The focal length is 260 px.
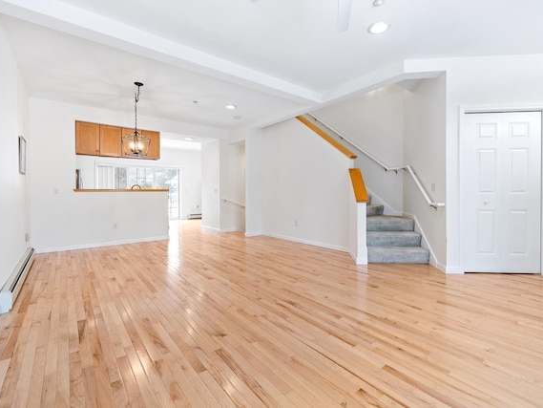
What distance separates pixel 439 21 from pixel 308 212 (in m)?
3.60

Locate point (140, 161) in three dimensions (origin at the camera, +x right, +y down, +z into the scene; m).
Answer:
(-4.57, -1.47, 9.20)

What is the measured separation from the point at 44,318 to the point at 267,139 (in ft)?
17.1

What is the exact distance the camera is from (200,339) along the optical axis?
189 cm

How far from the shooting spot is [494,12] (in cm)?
244

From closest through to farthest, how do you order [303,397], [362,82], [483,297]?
[303,397] → [483,297] → [362,82]

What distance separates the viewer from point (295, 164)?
5666 mm

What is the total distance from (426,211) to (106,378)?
4.22 meters

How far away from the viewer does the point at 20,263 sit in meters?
3.49

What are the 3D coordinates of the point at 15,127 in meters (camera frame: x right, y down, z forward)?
(-3.22, -0.96, 3.35)

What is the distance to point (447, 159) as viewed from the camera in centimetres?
336

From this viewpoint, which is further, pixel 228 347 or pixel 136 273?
pixel 136 273

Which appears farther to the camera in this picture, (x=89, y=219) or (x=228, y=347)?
(x=89, y=219)

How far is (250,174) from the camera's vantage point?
643cm

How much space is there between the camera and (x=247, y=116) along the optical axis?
19.1 ft

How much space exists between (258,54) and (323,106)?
1.81 meters

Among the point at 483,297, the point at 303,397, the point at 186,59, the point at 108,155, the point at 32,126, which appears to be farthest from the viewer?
the point at 108,155

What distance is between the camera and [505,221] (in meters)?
3.31

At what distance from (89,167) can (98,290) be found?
6367 mm

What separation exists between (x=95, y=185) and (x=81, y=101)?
380 cm

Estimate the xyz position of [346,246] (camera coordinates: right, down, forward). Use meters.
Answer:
(1.36, 0.77, 4.65)

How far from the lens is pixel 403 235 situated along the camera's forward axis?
411 cm

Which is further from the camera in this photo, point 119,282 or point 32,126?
point 32,126
